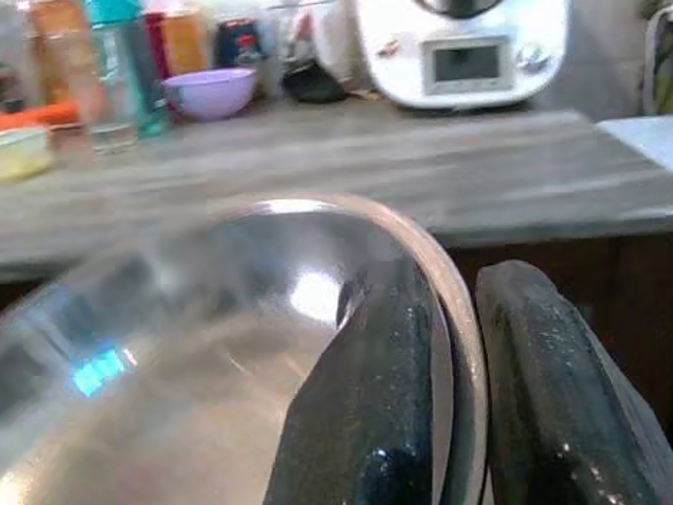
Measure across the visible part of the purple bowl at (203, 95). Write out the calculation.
True size ≈ 12.5 cm
Edges: (168, 99), (253, 90)
Size in pixels = √((253 - 168)² + (99 - 90)²) = 85 px
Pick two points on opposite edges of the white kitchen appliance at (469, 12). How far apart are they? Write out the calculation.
True size ≈ 28.8 cm
Edges: (358, 12), (567, 12)
Size in pixels = 567 - 358 = 209 px
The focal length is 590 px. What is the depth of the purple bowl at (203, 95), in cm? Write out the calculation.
Distance = focal length · true size / size in pixels = 590 · 12.5 / 85 = 86.8 cm
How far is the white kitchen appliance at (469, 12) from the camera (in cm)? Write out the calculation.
Distance = focal length · true size / size in pixels = 590 · 28.8 / 209 = 81.3 cm
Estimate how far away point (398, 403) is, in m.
0.06
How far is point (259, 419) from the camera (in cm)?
15.9
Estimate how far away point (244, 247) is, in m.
0.17
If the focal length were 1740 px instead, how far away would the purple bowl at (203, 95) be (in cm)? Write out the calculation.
Distance = focal length · true size / size in pixels = 1740 · 12.5 / 85 = 255.9 cm
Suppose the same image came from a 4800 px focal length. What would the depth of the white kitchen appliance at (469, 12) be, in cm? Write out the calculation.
Distance = focal length · true size / size in pixels = 4800 · 28.8 / 209 = 661.4 cm
